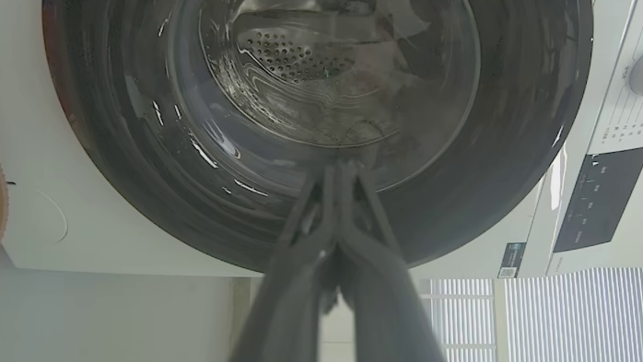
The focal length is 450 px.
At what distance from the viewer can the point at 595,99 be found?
43.9cm

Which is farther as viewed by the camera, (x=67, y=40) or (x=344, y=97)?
(x=344, y=97)

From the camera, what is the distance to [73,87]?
433 millimetres

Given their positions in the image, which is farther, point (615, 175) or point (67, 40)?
point (615, 175)

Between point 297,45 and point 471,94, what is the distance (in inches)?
7.46

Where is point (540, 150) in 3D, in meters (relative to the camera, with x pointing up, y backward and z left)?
(0.029, -0.428, -0.214)

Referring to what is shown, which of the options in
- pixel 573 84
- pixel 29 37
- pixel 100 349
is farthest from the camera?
pixel 100 349

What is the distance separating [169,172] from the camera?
488mm

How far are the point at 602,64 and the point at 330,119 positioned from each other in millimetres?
291

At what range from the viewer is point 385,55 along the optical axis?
0.462 metres

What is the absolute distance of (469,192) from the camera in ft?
1.565

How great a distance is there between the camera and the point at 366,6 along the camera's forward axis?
437 mm

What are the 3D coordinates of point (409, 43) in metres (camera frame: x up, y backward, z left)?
(0.139, -0.444, -0.088)

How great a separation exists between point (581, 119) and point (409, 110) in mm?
182

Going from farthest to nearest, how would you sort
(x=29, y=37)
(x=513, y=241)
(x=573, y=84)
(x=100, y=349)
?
(x=100, y=349), (x=513, y=241), (x=29, y=37), (x=573, y=84)

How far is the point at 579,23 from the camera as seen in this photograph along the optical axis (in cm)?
35.7

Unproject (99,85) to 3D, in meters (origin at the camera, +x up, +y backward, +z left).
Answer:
(0.090, -0.432, 0.209)

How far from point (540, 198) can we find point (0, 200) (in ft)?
1.933

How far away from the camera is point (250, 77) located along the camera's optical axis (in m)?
0.507

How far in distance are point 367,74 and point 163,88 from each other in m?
0.208

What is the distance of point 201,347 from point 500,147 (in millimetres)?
1242

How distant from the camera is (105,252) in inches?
24.98
